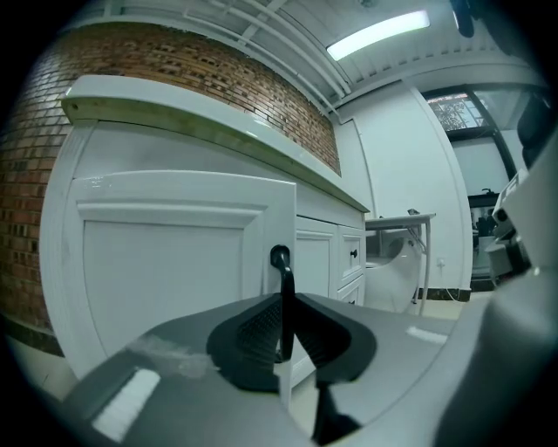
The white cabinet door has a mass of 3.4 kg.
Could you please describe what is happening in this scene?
A gripper with black fingers is at the black handle of a white cabinet door, which appears to be partly open. Behind the cabinet is a brick wall, and a white chair and a desk stand further along the room. A bright light is on overhead.
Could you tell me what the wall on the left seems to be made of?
The wall on the left seems to be made of brick.
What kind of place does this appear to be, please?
An indoor room with white cabinets
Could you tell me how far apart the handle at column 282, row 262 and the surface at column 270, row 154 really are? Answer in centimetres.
approximately 19.6 centimeters
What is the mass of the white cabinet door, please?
The white cabinet door has a mass of 3.4 kg.
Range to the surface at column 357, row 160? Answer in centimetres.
approximately 160.6 centimeters
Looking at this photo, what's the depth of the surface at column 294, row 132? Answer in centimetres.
approximately 107.7 centimeters
